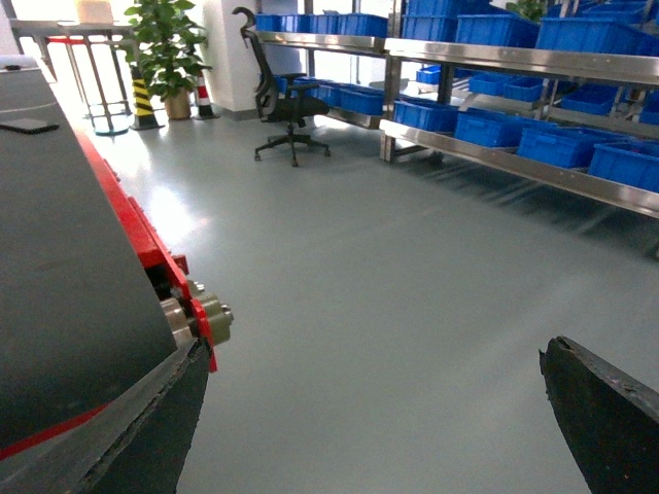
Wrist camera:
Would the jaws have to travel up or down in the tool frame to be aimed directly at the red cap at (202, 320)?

down

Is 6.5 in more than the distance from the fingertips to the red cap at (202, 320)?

no

